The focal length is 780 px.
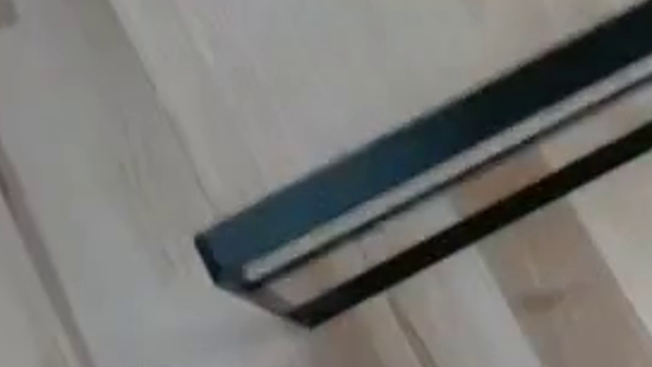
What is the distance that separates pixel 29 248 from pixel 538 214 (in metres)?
0.222

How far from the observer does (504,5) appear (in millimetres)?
350

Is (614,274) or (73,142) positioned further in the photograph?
(73,142)

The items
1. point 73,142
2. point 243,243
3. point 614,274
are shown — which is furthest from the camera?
point 73,142

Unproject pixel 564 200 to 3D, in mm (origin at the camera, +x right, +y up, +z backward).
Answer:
(99, -8, -330)

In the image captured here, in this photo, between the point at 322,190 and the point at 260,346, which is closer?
the point at 322,190

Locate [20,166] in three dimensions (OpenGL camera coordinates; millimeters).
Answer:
(-139, 7, -349)

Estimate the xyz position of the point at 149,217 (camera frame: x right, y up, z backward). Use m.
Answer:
(-0.078, -0.015, -0.340)

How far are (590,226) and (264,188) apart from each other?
13.8 centimetres

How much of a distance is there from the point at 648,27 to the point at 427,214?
0.186 meters

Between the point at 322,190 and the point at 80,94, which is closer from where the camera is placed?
the point at 322,190

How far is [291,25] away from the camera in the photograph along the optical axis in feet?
1.165

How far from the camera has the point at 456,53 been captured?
347 millimetres

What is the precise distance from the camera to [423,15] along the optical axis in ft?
1.154

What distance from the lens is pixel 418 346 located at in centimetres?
32.1

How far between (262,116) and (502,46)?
107 mm

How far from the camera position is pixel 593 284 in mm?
322

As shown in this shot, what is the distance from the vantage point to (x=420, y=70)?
1.137 feet

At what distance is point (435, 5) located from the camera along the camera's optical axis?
0.352m

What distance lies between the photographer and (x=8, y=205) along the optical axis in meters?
0.346

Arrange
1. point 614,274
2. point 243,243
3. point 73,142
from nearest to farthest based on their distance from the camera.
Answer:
point 243,243
point 614,274
point 73,142

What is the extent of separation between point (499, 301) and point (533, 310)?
0.046ft

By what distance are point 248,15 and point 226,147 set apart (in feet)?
0.200
